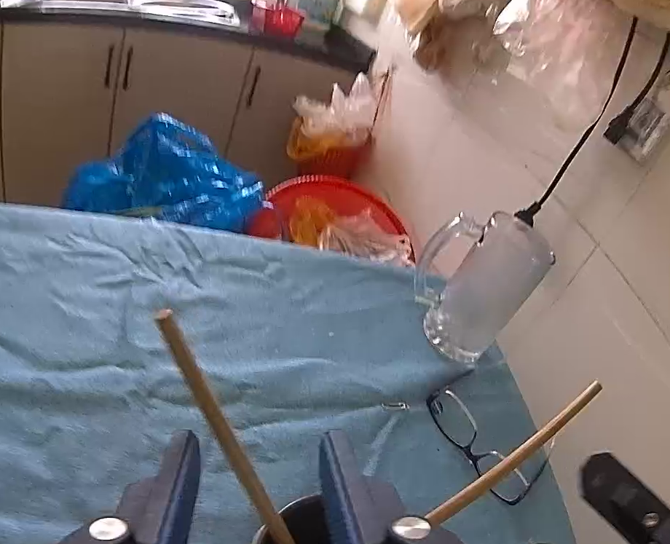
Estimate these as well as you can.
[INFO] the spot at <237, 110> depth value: 1256 mm.
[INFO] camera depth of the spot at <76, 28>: 951 mm.
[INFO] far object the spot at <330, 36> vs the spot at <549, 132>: The spot at <330, 36>.
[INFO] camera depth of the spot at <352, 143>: 1146 mm.
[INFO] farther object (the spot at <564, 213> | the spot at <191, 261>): The spot at <564, 213>.
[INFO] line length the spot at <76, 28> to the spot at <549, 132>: 1159 mm.
